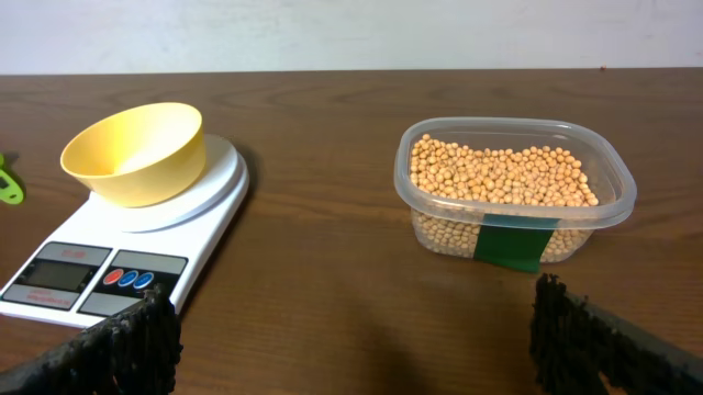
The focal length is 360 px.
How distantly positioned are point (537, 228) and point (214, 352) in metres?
0.232

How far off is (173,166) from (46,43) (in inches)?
23.88

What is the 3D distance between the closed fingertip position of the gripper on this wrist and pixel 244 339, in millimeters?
185

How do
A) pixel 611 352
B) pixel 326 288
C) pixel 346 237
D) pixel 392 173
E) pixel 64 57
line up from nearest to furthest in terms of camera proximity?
pixel 611 352, pixel 326 288, pixel 346 237, pixel 392 173, pixel 64 57

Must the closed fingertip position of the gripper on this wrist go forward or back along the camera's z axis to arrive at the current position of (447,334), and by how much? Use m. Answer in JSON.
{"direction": "forward", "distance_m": 0.145}

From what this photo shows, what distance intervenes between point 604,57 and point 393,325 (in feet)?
1.772

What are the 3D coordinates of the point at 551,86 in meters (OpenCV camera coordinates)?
(0.280, -0.151, 0.487)

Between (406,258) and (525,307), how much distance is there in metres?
0.092

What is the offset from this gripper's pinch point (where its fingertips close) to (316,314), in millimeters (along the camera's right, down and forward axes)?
(-23, 52, 166)

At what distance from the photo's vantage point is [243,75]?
0.622 meters

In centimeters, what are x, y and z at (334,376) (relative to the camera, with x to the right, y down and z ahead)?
(-0.9, 11.5, 22.6)

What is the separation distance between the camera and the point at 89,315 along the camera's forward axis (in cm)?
25.8

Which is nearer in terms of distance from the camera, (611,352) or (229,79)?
(611,352)

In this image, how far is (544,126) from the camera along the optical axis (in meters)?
0.295

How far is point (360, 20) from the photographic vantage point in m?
0.544

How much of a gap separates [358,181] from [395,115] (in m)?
0.140

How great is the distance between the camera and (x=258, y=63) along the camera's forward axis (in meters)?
0.614

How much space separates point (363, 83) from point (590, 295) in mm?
412

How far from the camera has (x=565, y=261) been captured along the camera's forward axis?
0.274 metres

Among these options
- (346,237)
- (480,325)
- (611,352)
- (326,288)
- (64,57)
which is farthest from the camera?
(64,57)

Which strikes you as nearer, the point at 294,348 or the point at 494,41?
the point at 294,348

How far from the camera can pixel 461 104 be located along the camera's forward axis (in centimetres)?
47.1

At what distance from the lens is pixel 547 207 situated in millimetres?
225

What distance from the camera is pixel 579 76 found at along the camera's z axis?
0.501 meters

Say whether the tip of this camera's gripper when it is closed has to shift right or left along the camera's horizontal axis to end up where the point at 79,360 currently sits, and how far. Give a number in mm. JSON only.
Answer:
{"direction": "left", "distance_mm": 50}

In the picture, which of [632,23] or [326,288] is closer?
[326,288]

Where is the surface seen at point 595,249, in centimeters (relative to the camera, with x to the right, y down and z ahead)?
(19.6, 4.3, 27.9)
